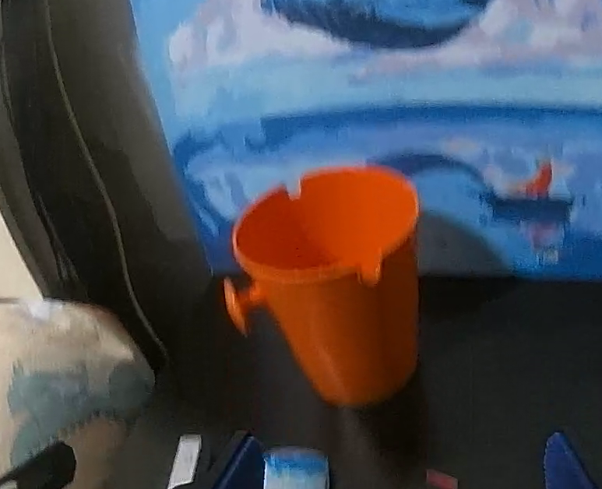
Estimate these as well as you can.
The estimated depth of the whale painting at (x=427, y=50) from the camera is 334 millimetres.
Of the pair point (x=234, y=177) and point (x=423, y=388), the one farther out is point (x=234, y=177).
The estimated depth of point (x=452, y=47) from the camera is 327 millimetres.
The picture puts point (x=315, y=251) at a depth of 383 millimetres.
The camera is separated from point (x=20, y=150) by 396 millimetres.
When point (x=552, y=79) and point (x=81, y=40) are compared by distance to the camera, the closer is point (x=552, y=79).
